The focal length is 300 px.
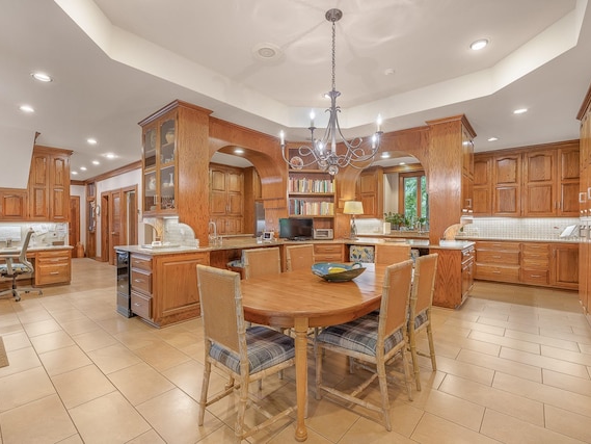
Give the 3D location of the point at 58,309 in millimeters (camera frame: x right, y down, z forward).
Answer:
(-3331, 1227, 4163)

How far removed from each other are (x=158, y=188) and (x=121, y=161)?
12.7ft

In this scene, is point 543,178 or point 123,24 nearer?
point 123,24

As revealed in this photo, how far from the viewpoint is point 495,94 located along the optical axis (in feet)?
11.0

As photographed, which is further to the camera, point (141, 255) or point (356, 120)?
point (356, 120)

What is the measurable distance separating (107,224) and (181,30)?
25.0 feet

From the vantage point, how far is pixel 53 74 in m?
2.94

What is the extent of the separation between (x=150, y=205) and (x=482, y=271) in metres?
6.05

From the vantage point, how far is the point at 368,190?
24.5ft

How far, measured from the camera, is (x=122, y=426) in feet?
5.91

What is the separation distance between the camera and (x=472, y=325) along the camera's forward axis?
3453 mm

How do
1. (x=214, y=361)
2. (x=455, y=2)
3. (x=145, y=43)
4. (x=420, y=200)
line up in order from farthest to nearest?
(x=420, y=200), (x=145, y=43), (x=455, y=2), (x=214, y=361)

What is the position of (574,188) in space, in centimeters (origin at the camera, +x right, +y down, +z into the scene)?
(496, -59, 527)

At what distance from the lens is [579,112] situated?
3.91 m

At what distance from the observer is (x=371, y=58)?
10.2 feet

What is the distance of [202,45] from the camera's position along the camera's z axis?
291 centimetres

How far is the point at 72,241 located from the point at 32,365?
337 inches

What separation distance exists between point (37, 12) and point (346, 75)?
2.78 meters

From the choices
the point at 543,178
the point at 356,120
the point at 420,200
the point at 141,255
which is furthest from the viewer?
the point at 420,200

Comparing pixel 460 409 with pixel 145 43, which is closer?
pixel 460 409

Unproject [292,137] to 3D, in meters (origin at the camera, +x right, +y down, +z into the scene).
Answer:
(-0.05, -1.43, 5.04)

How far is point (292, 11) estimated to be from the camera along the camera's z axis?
2443 millimetres

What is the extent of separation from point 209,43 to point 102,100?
1624 millimetres
